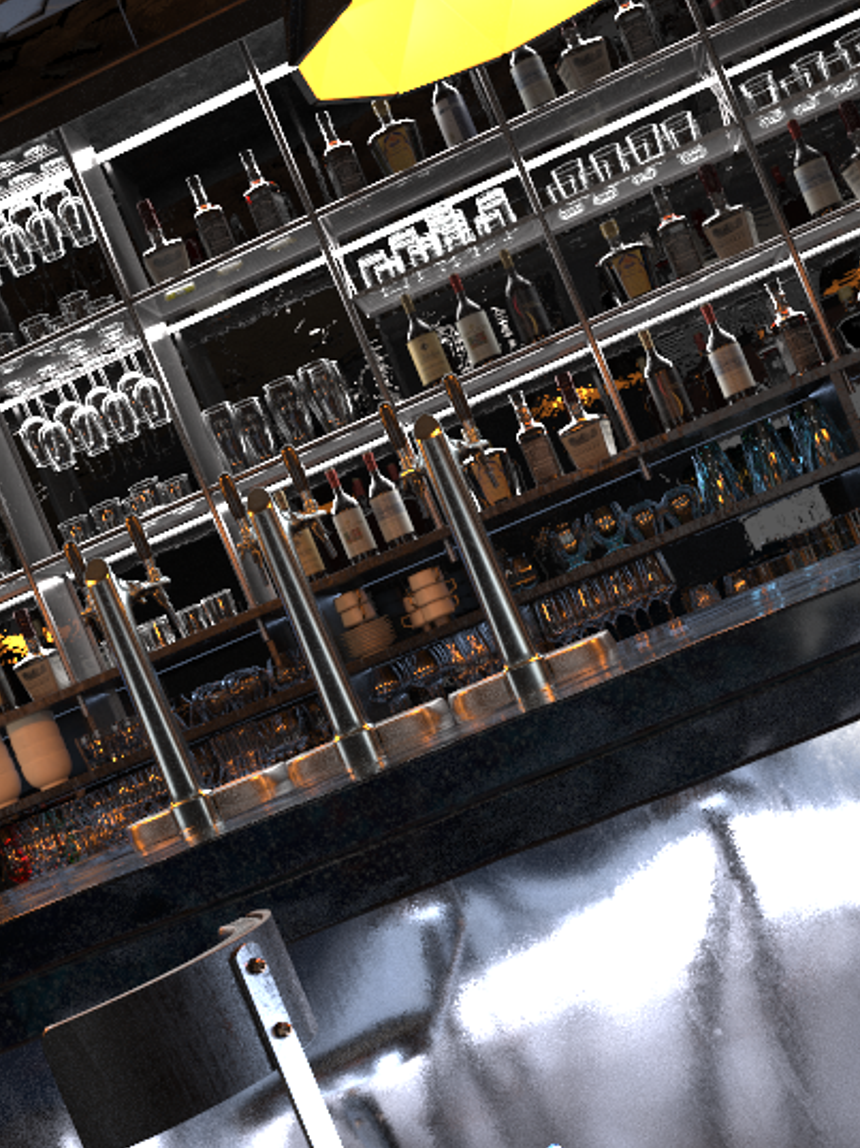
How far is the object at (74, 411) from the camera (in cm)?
539.0
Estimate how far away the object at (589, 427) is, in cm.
522.5
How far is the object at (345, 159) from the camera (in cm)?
529.9
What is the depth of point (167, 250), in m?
5.343
